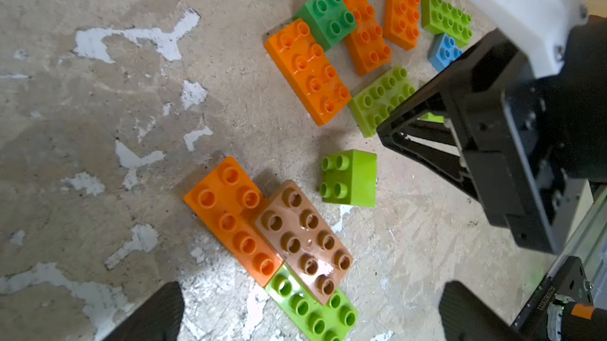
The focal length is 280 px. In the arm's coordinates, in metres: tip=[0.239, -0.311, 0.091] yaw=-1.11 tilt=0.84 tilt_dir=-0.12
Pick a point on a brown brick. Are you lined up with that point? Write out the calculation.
Brown brick: pixel (303, 240)
Where the gripper would land, going straight down: (250, 262)
Offset right in the picture ≈ 0.027 m
Offset up in the picture ≈ 0.010 m
Picture right, in the arm's axes = (cos(yaw), sin(yaw)) = (cos(-1.11), sin(-1.11)) = (0.445, -0.896)
Picture up, in the arm's axes = (-sin(yaw), cos(yaw)) = (0.896, 0.445)
Move = offset right · picture right + offset up · picture up = 0.027 · (0.445, -0.896) + 0.010 · (0.896, 0.445) = (0.021, -0.020) m
New position = tip + move = (0.239, -0.311) + (0.021, -0.020) = (0.260, -0.331) m
Length of the move = √(0.021² + (-0.020)²) = 0.029 m
Lined up (within 0.02 m)? 0.029 ≥ 0.02, so no
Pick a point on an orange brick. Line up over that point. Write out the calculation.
Orange brick: pixel (229, 213)
Where the gripper would land, going straight down: (250, 262)
Offset right in the picture ≈ -0.013 m
Offset up in the picture ≈ 0.025 m
Picture right, in the arm's axes = (cos(yaw), sin(yaw)) = (cos(-1.11), sin(-1.11)) = (0.445, -0.896)
Picture up, in the arm's axes = (-sin(yaw), cos(yaw)) = (0.896, 0.445)
Move = offset right · picture right + offset up · picture up = -0.013 · (0.445, -0.896) + 0.025 · (0.896, 0.445) = (0.017, 0.023) m
New position = tip + move = (0.239, -0.311) + (0.017, 0.023) = (0.256, -0.288) m
Length of the move = √(0.017² + 0.023²) = 0.029 m
Lined up before the move (within 0.02 m)? 0.029 ≥ 0.02, so no
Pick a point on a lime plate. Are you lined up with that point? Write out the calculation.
Lime plate: pixel (315, 316)
Where the gripper would land, going straight down: (250, 262)
Offset right in the picture ≈ 0.041 m
Offset up in the picture ≈ -0.033 m
Picture right, in the arm's axes = (cos(yaw), sin(yaw)) = (cos(-1.11), sin(-1.11)) = (0.445, -0.896)
Picture up, in the arm's axes = (-sin(yaw), cos(yaw)) = (0.896, 0.445)
Move = offset right · picture right + offset up · picture up = 0.041 · (0.445, -0.896) + (-0.033) · (0.896, 0.445) = (-0.011, -0.051) m
New position = tip + move = (0.239, -0.311) + (-0.011, -0.051) = (0.228, -0.362) m
Length of the move = √((-0.011)² + (-0.051)²) = 0.052 m
Lined up (within 0.02 m)? 0.052 ≥ 0.02, so no
